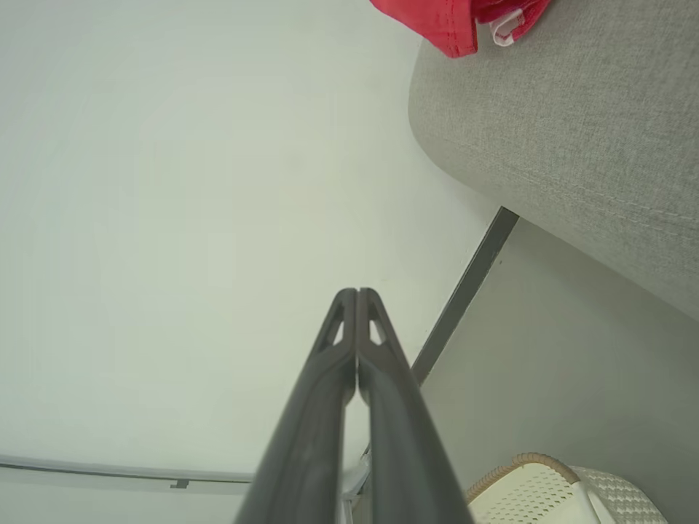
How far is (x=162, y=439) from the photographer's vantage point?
0.808 m

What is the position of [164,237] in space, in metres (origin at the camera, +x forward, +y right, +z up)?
(0.609, -0.306, 0.040)

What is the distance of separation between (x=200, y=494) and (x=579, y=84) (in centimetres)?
106.9

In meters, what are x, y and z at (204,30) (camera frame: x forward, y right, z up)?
(0.493, -0.191, 0.304)

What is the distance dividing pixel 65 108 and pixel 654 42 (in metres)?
0.637

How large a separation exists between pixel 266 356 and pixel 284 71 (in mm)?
532

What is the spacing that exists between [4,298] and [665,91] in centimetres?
85.4

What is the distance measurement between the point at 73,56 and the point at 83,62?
0.039ft

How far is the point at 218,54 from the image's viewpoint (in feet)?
1.669

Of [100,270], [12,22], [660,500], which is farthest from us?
[100,270]

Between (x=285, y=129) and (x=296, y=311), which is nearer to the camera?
(x=285, y=129)

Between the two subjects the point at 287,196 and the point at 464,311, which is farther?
the point at 464,311

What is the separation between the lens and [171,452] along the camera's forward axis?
83.4cm

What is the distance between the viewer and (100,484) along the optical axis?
0.801 m

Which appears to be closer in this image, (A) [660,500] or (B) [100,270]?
(A) [660,500]

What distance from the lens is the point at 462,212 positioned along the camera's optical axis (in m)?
0.684

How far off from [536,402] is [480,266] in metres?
0.294

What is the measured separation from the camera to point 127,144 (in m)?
0.537

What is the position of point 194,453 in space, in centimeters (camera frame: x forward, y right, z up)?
(84.9, -38.2, -46.9)

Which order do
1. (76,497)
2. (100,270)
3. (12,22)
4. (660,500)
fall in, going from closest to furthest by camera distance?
1. (660,500)
2. (12,22)
3. (100,270)
4. (76,497)

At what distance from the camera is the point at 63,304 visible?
62.5 cm

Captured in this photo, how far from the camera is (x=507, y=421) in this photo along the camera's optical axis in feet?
1.986

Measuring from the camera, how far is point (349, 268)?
2.277 feet
